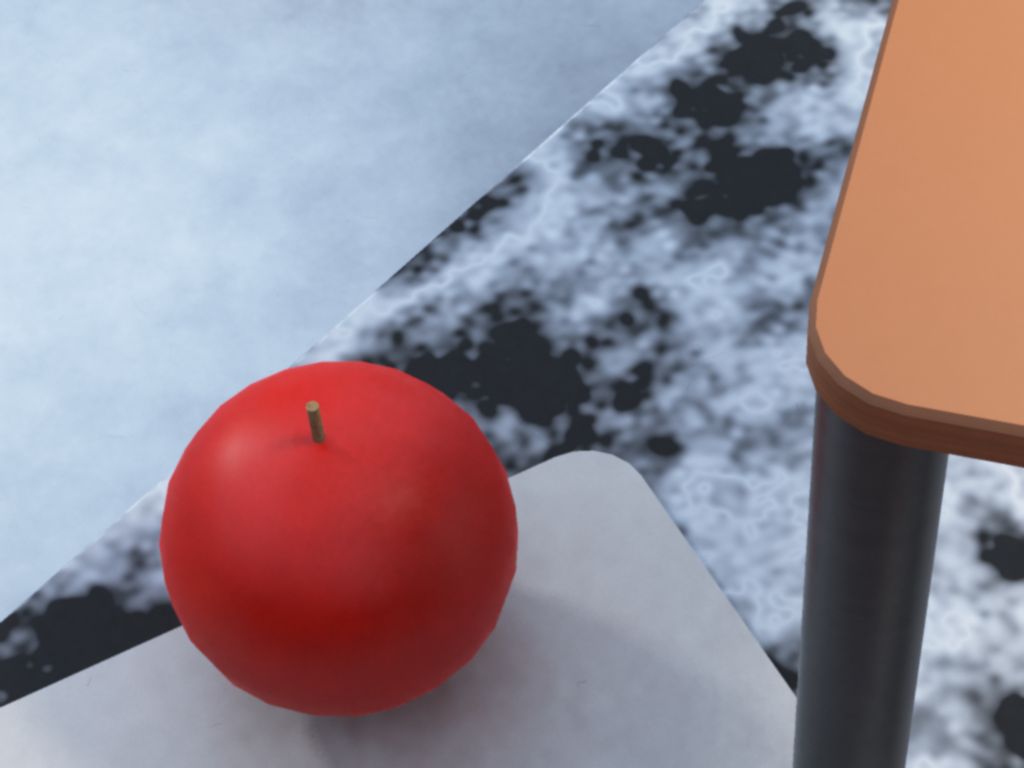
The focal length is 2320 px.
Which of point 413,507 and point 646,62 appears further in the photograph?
point 646,62

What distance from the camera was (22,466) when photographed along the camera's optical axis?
1567 mm

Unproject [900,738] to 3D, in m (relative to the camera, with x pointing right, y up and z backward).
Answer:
(0.063, -0.057, -0.376)

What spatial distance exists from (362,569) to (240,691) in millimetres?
68

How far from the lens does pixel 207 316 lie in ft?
5.38

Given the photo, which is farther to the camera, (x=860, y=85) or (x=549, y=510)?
(x=860, y=85)

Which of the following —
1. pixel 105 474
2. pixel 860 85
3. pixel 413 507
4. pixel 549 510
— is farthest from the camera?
pixel 105 474

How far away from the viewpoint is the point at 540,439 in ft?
1.76

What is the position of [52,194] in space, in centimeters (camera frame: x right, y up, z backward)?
(-34.2, 14.1, -172.6)

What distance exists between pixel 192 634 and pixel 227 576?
0.02 m

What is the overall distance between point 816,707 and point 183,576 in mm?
143

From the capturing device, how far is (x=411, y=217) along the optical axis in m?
1.69

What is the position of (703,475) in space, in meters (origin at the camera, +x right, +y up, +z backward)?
(0.043, -0.021, -0.526)

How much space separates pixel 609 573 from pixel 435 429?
7.0 centimetres

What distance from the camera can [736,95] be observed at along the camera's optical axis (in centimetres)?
60.2

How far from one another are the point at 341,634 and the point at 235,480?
0.04 m

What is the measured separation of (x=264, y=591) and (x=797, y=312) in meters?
0.17

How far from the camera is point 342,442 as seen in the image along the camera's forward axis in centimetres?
45.0

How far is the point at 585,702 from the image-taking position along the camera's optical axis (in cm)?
48.8

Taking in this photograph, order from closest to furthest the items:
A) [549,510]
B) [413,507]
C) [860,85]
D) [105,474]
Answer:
[413,507] → [549,510] → [860,85] → [105,474]

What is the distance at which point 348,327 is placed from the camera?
560mm

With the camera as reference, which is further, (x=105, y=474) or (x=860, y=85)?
(x=105, y=474)

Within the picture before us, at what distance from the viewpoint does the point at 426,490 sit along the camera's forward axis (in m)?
0.45
